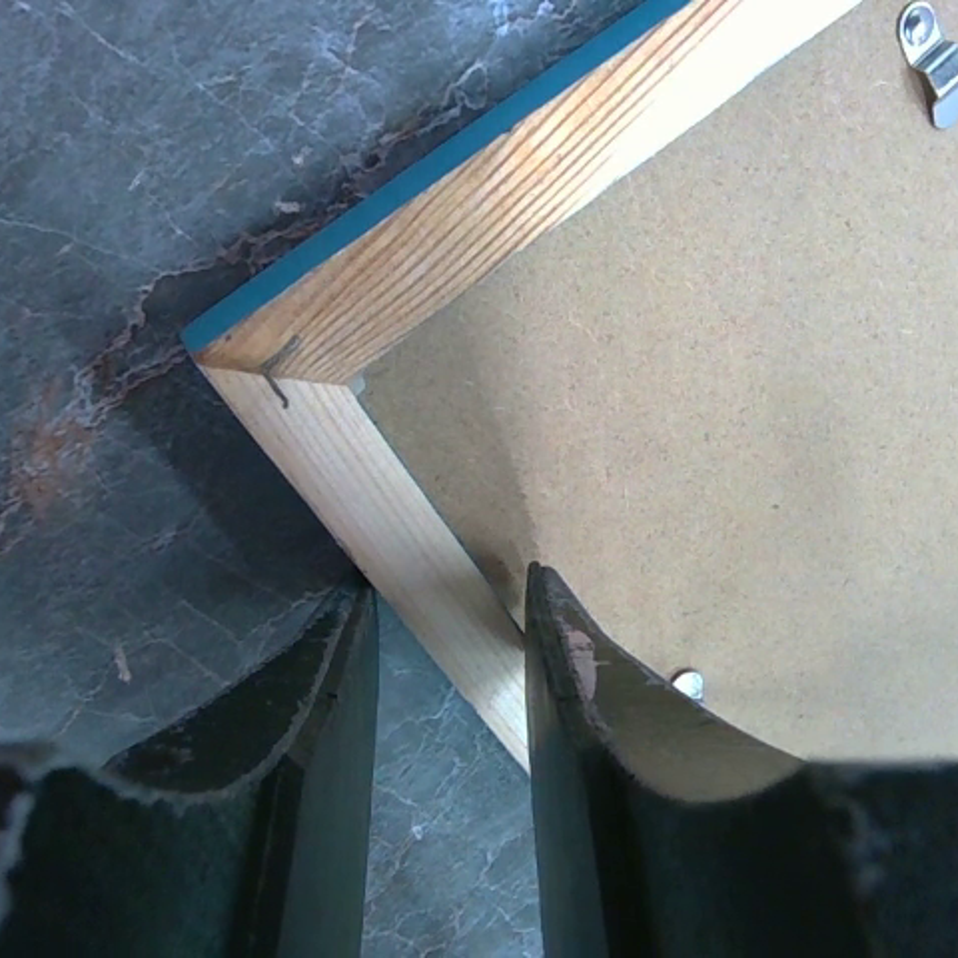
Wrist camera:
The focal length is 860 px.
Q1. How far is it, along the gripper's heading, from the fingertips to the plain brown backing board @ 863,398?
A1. 4 cm

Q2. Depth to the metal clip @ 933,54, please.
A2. 15 cm

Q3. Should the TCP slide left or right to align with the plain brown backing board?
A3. right

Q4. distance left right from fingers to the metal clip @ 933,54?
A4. right: 8 cm

